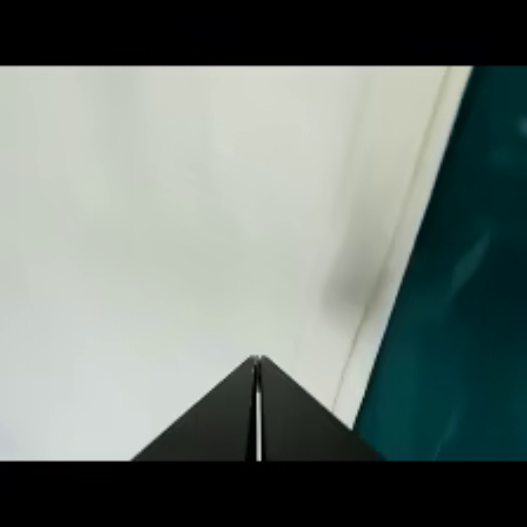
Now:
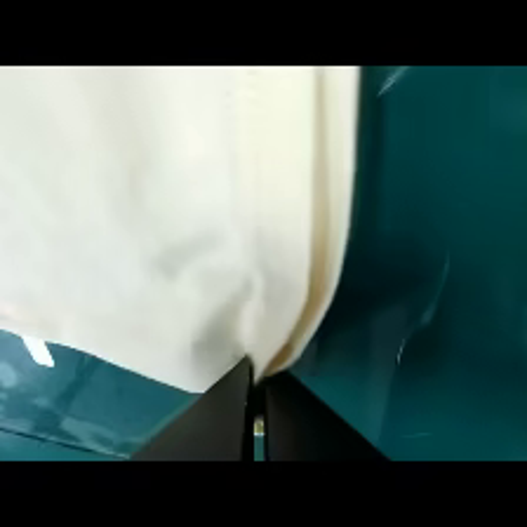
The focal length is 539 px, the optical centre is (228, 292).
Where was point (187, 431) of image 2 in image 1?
on the gripper
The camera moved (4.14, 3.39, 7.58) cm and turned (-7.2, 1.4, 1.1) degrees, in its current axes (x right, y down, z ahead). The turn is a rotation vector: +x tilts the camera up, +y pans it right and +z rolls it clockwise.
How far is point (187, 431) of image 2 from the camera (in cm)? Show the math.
In image 1: it moves with the camera, so can't triangulate
Estimated depth ≈ 11.6 cm
